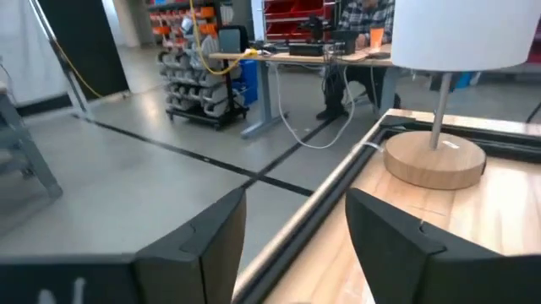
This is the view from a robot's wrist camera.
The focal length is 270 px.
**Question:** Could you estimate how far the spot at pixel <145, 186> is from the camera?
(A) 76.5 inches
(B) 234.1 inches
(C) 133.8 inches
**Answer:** (A)

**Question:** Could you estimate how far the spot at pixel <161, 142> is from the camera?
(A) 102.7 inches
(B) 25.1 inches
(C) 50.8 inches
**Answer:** (A)

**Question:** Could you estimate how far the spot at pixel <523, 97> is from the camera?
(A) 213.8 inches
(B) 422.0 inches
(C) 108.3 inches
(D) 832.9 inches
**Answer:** (C)

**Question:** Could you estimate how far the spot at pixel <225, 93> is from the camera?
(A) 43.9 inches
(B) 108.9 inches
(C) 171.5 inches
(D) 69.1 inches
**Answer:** (B)

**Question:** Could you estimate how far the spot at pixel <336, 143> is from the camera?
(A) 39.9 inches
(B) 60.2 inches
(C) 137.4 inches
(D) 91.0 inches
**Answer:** (D)

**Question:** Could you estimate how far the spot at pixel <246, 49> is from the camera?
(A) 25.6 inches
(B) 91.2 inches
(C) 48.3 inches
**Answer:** (B)

